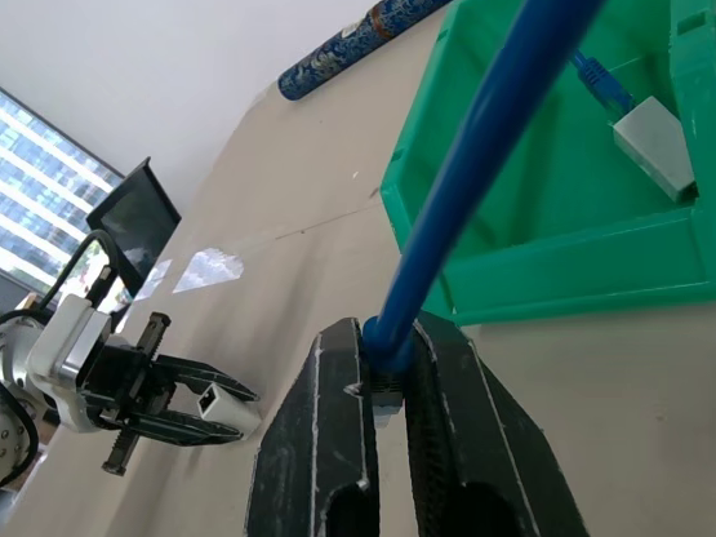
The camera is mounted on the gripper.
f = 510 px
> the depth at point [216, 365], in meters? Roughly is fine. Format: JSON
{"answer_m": 0.40}
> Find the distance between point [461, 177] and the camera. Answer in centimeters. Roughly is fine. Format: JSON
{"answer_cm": 6}
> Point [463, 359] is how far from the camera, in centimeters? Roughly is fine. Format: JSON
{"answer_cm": 8}
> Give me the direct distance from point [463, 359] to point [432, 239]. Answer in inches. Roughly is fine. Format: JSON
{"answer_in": 1}
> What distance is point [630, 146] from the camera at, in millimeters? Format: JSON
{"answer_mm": 202}
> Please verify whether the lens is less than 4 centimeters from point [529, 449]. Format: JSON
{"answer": false}
